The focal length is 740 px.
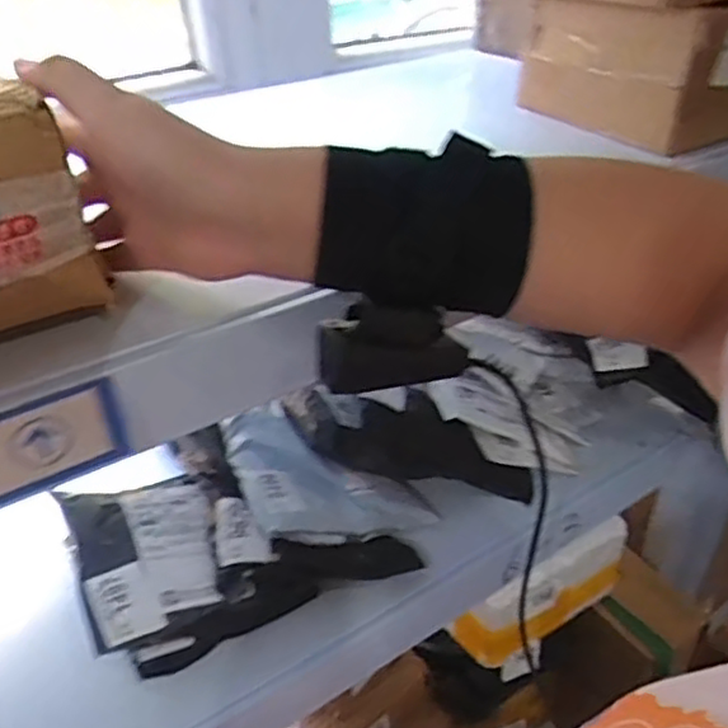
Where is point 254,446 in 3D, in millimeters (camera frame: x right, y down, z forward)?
(-97, 74, 658)

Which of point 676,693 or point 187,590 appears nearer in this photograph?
point 676,693

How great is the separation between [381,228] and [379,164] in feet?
0.091

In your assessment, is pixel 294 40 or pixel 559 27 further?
pixel 294 40

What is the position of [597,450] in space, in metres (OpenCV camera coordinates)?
(0.243, 0.090, 0.757)

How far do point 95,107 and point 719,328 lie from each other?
29.2 cm

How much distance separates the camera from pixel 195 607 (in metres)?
0.544

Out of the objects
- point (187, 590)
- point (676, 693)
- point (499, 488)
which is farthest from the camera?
point (499, 488)

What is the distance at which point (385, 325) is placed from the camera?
1.118 feet

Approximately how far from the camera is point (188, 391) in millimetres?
377

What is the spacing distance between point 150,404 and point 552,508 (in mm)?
440

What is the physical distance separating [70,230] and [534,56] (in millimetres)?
456

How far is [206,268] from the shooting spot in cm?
35.2

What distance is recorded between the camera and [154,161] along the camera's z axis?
31.2 cm

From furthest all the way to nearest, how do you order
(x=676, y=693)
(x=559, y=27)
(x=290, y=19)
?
(x=290, y=19)
(x=559, y=27)
(x=676, y=693)

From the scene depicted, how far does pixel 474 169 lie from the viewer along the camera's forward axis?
1.122ft

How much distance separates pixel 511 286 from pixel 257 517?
1.052 feet

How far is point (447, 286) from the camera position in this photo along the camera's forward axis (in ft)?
1.159

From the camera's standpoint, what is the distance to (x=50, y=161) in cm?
33.0

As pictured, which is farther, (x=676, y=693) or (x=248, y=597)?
(x=248, y=597)

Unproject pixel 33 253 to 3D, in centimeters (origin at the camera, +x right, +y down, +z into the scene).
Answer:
(-14.2, -4.7, 32.9)

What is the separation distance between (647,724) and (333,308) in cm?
23.3

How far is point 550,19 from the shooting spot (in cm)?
62.3
